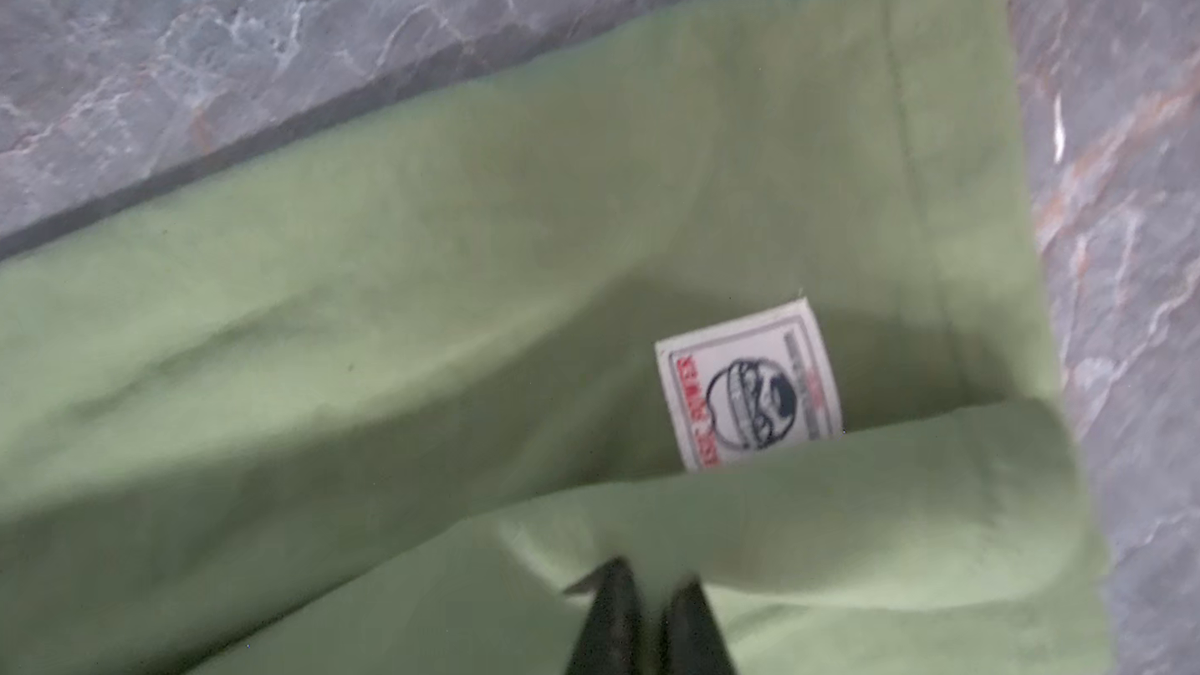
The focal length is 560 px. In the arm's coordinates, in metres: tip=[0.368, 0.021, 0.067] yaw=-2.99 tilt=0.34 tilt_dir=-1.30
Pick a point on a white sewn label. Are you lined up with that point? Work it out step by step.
White sewn label: at (750, 390)
Spot straight below the gripper: (657, 459)
Error right in the image ≈ 0.022 m
Error up in the image ≈ 0.018 m
Image right, in the arm's axes = (cos(yaw), sin(yaw)) = (cos(-2.99), sin(-2.99)) = (-0.989, -0.151)
Image up, in the arm's axes = (-sin(yaw), cos(yaw)) = (0.151, -0.989)
Move = error right × image right + error up × image up = 0.022 × (-0.989, -0.151) + 0.018 × (0.151, -0.989) = (-0.019, -0.021) m
New position = tip + move = (0.368, 0.021) + (-0.019, -0.021) = (0.349, 0.000) m
Length of the move = √((-0.019)² + (-0.021)²) = 0.028 m
Lined up (within 0.02 m)? 0.028 ≥ 0.02, so no
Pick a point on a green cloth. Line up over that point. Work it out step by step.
Green cloth: at (277, 435)
Spot straight below the gripper: (657, 459)
Error right in the image ≈ -0.098 m
Error up in the image ≈ 0.005 m
Image right, in the arm's axes = (cos(yaw), sin(yaw)) = (cos(-2.99), sin(-2.99)) = (-0.989, -0.151)
Image up, in the arm's axes = (-sin(yaw), cos(yaw)) = (0.151, -0.989)
Move = error right × image right + error up × image up = -0.098 × (-0.989, -0.151) + 0.005 × (0.151, -0.989) = (0.098, 0.010) m
New position = tip + move = (0.368, 0.021) + (0.098, 0.010) = (0.466, 0.031) m
Length of the move = √(0.098² + 0.010²) = 0.099 m
Lined up to begin with (within 0.02 m)? 0.099 ≥ 0.02, so no
